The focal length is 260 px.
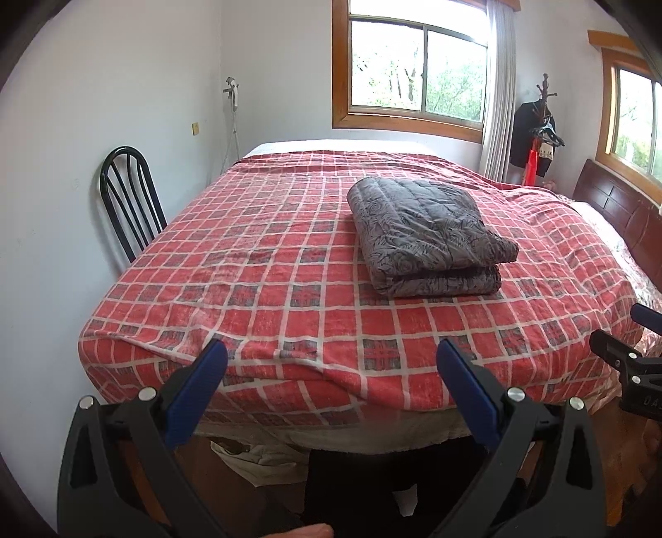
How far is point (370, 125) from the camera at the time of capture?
1.861 m

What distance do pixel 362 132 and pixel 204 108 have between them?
4.346ft

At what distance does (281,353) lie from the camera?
0.221m

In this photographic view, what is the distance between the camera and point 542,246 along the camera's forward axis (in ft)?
1.357

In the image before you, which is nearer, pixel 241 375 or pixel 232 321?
pixel 241 375

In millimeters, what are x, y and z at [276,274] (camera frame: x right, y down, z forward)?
(-72, 2, 320)

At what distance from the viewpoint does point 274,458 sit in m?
0.738

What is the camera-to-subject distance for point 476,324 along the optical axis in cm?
24.1

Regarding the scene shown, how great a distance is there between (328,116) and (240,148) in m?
0.787

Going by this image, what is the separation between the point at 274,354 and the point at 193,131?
1951 millimetres

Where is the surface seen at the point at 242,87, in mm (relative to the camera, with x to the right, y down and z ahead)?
(-732, -1505, 1564)

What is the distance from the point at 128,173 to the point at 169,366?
1178 mm

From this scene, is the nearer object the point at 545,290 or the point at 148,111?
the point at 545,290

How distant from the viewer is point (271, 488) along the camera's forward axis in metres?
0.648

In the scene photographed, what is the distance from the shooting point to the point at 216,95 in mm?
1570

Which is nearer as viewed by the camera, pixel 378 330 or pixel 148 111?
pixel 378 330

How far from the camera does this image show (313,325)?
9.93 inches

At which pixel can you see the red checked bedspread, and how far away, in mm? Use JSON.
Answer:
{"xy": [265, 290], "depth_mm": 297}
